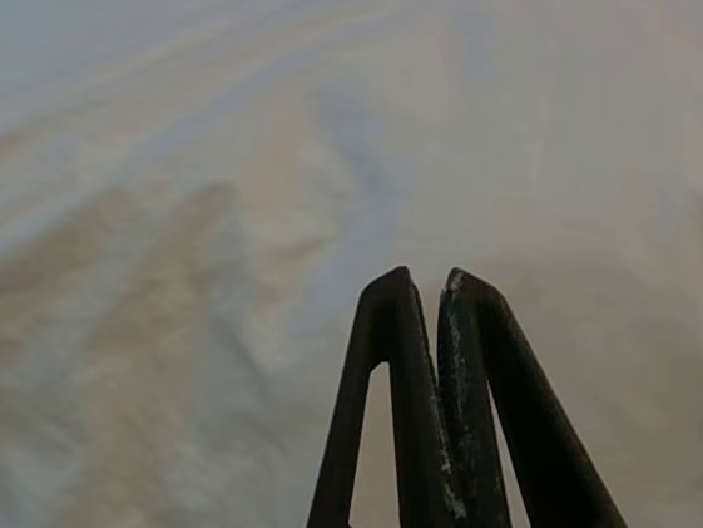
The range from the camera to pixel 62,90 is 42.5 centimeters.
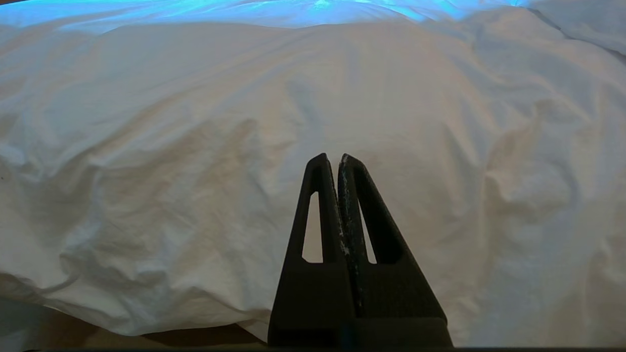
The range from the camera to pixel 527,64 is 39.9 centimeters.
